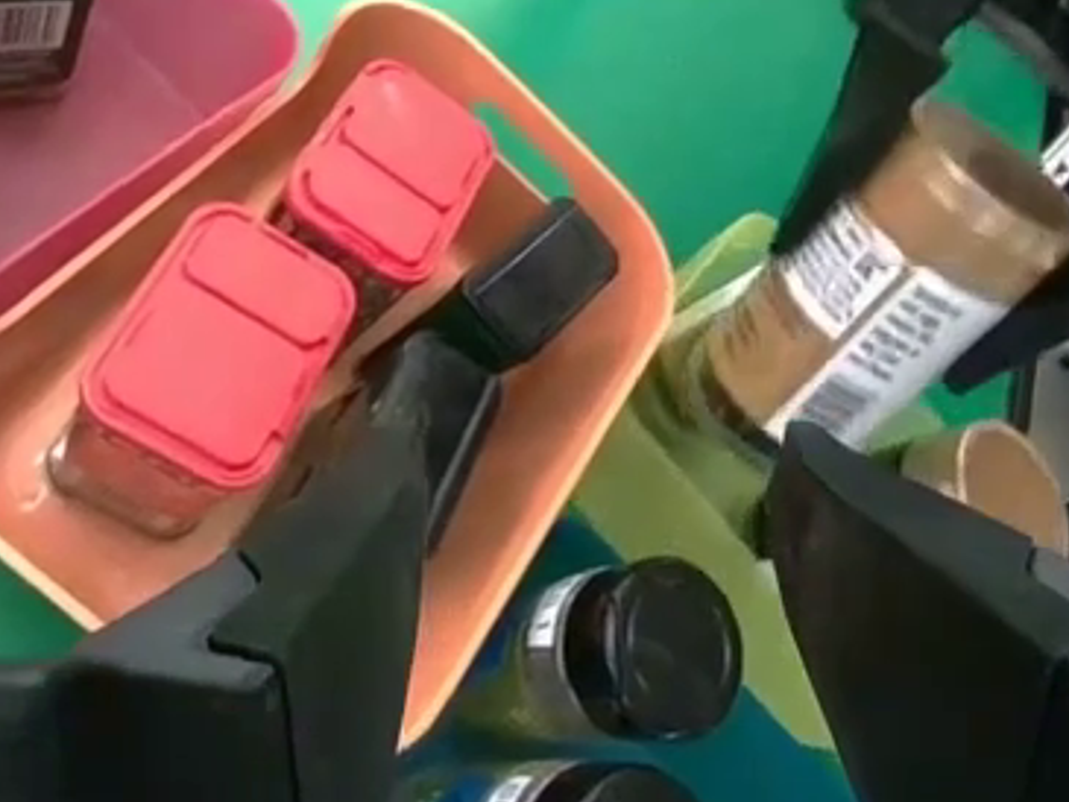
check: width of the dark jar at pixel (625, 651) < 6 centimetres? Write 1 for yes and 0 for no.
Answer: 1
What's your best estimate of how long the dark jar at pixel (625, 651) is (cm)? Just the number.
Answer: 6.2
